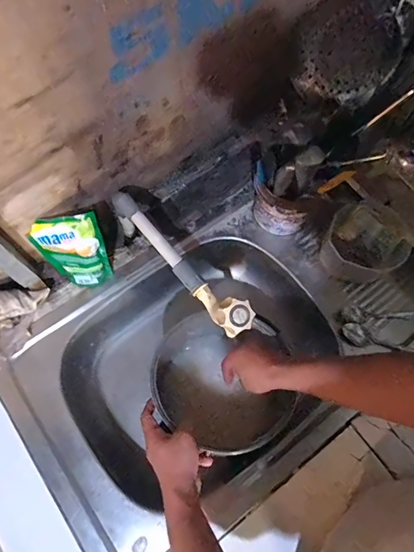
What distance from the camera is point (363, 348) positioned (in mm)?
673

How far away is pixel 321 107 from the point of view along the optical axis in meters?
0.61

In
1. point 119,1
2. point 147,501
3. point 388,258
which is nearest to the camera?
point 119,1

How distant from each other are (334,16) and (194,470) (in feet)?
2.22

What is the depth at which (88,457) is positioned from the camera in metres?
0.59

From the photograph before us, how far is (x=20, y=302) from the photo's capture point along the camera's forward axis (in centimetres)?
64.7

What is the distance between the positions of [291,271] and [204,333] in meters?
0.21

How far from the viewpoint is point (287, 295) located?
76.9cm

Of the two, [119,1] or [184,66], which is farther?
[184,66]

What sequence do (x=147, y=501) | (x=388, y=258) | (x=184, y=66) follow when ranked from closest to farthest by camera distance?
(x=184, y=66) → (x=147, y=501) → (x=388, y=258)

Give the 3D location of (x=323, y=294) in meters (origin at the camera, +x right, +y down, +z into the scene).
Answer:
(0.221, 0.035, 0.718)

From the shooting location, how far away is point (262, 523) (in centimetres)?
56.4

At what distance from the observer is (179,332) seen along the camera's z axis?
726 millimetres

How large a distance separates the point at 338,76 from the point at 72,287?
0.56m

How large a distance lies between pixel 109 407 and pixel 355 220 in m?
0.59

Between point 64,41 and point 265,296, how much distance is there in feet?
1.93

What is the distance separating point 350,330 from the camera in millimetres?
659

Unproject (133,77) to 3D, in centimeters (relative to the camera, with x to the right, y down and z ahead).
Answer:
(-9.4, -25.2, 48.1)

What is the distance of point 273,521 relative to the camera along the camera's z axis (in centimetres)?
56.7

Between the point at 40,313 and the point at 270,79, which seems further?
the point at 40,313

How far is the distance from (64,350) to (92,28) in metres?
0.50

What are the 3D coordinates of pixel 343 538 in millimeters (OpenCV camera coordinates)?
(142, 274, 385)

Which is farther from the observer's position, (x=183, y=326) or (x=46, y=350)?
(x=183, y=326)
